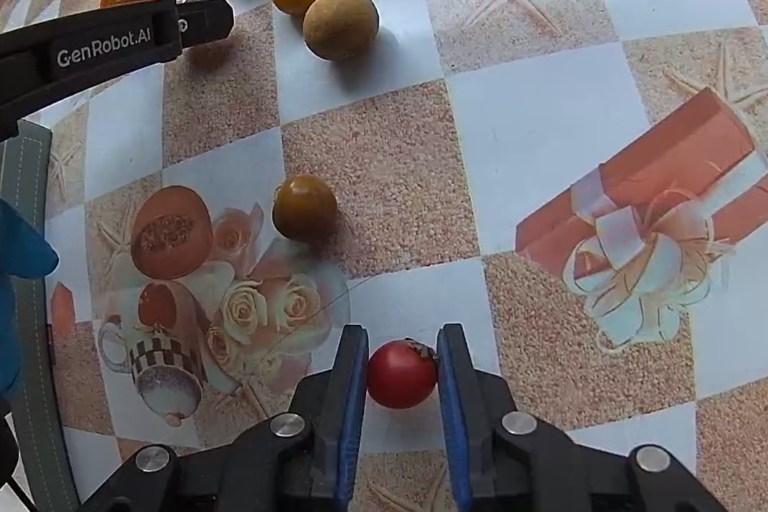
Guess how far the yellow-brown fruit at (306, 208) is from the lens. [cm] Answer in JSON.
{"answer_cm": 14.0}
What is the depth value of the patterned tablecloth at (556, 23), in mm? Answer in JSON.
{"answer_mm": 140}
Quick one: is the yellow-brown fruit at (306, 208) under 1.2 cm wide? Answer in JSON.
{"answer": false}
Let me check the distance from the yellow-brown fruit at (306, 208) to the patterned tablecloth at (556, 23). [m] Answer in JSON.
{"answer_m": 0.108}
